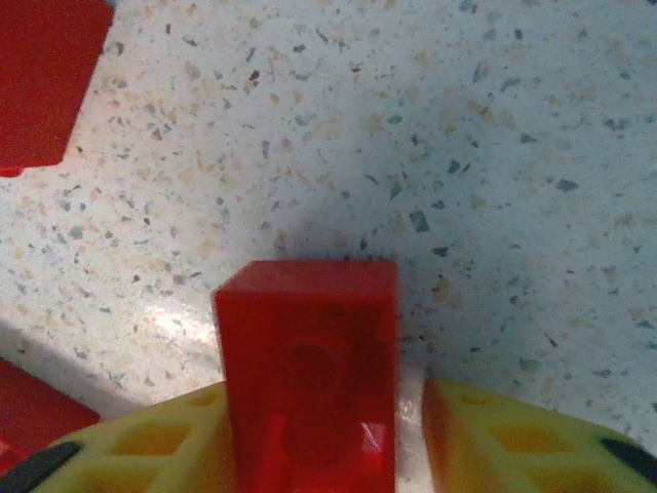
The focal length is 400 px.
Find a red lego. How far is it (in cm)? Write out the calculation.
Pixel: (309, 328)
Opposite edges: (226, 376), (395, 376)
Size in the image = 395 − 226 = 169 px
Actual size ≈ 3.0 cm
Distance = focal length × actual size / size in the image = 400 × 3.0 / 169 = 7.1 cm
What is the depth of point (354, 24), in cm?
7.5
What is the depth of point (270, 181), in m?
0.086
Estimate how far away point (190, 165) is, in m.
0.089
